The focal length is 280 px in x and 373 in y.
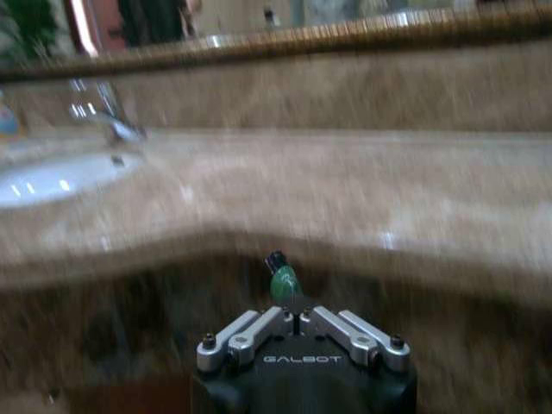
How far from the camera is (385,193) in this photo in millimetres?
338

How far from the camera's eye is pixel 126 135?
0.72 metres

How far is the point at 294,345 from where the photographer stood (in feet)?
0.47

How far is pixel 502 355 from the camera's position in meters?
0.23

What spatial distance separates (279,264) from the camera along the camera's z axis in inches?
9.57

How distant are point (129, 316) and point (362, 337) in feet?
0.98

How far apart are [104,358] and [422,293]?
0.37 meters

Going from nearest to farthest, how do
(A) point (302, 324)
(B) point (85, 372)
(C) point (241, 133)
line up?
(A) point (302, 324), (B) point (85, 372), (C) point (241, 133)

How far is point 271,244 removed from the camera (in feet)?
0.93

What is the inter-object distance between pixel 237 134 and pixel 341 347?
545 millimetres

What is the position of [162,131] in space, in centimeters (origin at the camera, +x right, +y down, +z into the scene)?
(-30.0, -15.8, 72.9)

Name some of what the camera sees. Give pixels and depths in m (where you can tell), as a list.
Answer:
- tube [282, 279]: 0.228 m
- sink [43, 177]

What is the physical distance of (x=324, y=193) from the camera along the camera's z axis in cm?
34.8

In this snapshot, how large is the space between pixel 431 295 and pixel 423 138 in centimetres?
34.3

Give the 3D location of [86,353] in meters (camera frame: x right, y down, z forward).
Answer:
(-0.234, 0.129, 0.341)

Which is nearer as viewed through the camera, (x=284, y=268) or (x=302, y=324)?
(x=302, y=324)

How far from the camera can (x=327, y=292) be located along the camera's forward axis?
0.892 feet

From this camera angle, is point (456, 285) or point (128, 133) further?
point (128, 133)
